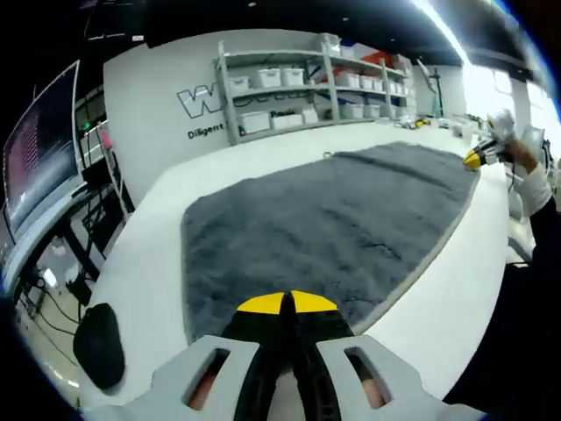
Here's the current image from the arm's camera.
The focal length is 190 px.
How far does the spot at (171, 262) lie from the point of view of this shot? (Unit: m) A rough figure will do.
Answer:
The spot at (171, 262) sits about 0.2 meters away.
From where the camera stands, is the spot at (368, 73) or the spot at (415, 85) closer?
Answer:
That's the spot at (368, 73).
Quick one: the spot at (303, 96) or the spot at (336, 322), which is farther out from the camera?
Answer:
The spot at (303, 96).
